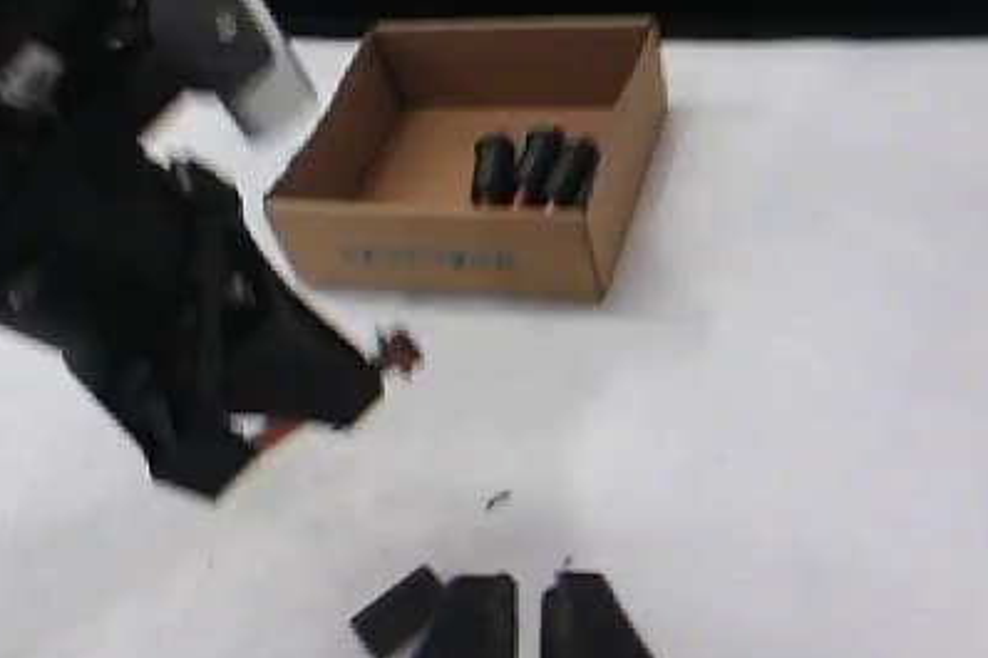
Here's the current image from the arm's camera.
Any idea how wide the box is? (Unit: millimeters) 164
Looking at this photo, is the box or the sleeve farther from where the picture was taken? box
